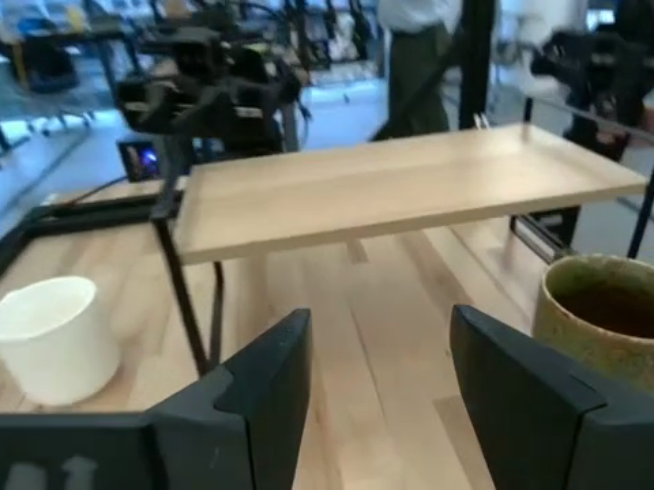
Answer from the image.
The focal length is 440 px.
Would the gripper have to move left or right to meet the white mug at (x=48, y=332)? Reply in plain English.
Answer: Pretty sure it's left.
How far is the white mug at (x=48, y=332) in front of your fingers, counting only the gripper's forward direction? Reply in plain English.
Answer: Something like 210 mm.
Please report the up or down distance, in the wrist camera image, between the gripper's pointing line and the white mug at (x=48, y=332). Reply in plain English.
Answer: 128 mm down in the wrist view.
